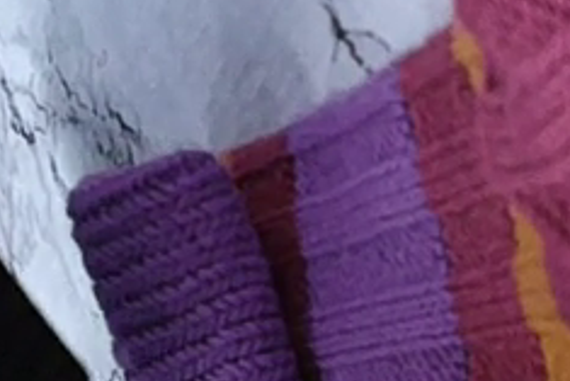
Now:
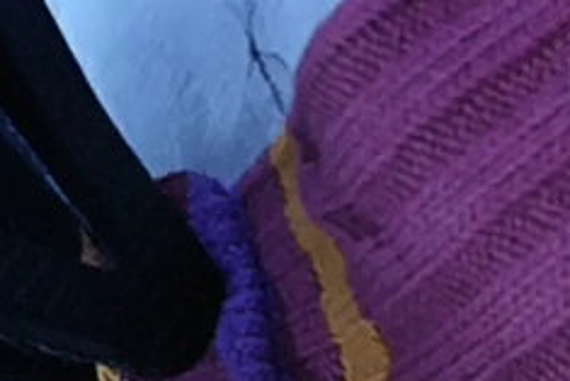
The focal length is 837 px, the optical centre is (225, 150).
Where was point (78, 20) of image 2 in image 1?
[96, 4]
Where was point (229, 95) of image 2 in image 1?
[306, 85]
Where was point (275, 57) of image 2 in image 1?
[369, 35]
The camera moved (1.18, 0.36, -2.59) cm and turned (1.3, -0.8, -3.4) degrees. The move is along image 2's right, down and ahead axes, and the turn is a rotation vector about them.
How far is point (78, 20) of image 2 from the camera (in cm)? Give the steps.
Match in image 1: (96, 4)
Lens distortion: small
Corrected for the turn = (96, 4) rotated by (-1.3, 0.8, 3.4) degrees = (117, 17)
Disparity in x = 117 - 78 = 39 px
Pixels from centre = 117 - 225 = -108 px
Depth = (focal length * move right - pixels from centre * move ahead) / disparity = (837 * 1.18 - (-108) * (-2.59)) / 39 = (987.66 - 279.72) / 39 = 707.94 / 39 = 18.2 cm
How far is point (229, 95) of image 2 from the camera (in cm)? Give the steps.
Match in image 1: (306, 85)
Lens distortion: small
Corrected for the turn = (306, 85) rotated by (-1.3, 0.8, 3.4) degrees = (321, 109)
Disparity in x = 321 - 229 = 92 px
Pixels from centre = 321 - 225 = 96 px
Depth = (focal length * move right - pixels from centre * move ahead) / disparity = (837 * 1.18 - 96 * (-2.59)) / 92 = (987.66 - (-248.64)) / 92 = 1236.3 / 92 = 13.4 cm
